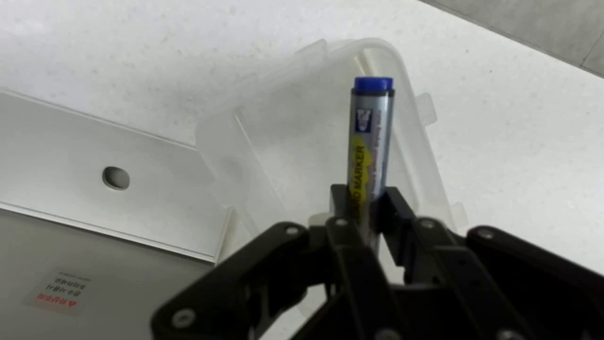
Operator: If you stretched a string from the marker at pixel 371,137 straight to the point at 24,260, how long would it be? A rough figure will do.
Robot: 10 in
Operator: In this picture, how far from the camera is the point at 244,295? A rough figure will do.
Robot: 4 in
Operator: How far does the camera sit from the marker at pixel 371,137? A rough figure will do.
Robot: 6 in
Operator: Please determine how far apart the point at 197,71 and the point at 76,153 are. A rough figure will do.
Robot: 4 in
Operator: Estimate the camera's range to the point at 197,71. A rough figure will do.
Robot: 10 in
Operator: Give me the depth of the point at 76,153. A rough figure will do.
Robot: 10 in
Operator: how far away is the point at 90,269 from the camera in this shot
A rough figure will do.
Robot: 10 in
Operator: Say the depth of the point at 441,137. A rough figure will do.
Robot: 11 in
